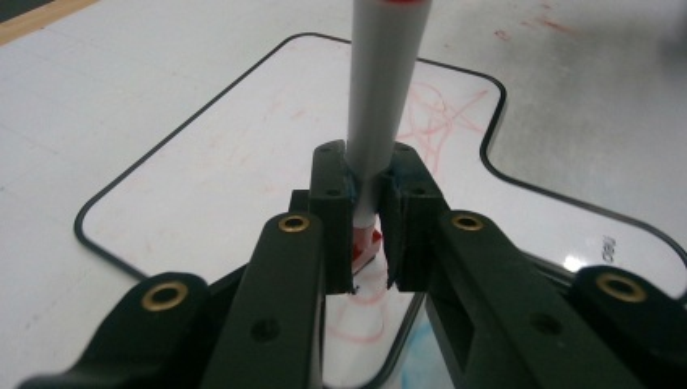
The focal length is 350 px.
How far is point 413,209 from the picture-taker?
0.080m

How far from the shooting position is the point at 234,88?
8.97 inches

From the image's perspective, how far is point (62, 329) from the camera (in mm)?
135

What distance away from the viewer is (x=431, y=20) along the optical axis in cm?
28.5

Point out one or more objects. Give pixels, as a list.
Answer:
- grey-barrelled marker (381,98)

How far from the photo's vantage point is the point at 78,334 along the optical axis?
13.4 cm

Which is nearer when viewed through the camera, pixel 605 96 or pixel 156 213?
pixel 156 213

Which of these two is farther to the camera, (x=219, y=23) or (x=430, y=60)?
(x=219, y=23)

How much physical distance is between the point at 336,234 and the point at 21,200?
0.187 metres

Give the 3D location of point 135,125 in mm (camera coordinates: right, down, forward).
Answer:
(-126, -42, 211)

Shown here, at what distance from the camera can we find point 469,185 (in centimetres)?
16.9

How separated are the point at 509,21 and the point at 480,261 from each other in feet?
0.932

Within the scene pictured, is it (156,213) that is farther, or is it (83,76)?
(83,76)

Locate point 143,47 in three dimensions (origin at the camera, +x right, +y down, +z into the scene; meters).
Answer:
(-0.155, -0.114, 0.270)

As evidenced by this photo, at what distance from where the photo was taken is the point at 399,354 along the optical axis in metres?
0.126

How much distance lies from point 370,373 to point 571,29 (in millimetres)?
291

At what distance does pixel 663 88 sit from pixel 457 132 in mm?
143

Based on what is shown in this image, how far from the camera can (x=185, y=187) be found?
17.6 centimetres
